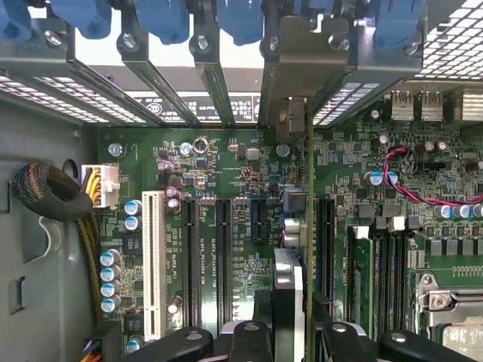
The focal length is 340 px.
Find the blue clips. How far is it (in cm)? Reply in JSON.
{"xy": [241, 7], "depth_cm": 8.4}
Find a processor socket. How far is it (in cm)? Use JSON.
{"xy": [467, 316], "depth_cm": 21.3}
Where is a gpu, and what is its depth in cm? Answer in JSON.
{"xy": [291, 286], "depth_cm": 13.1}
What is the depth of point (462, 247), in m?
0.215
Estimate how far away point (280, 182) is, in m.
0.208
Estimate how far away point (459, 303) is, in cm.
21.4
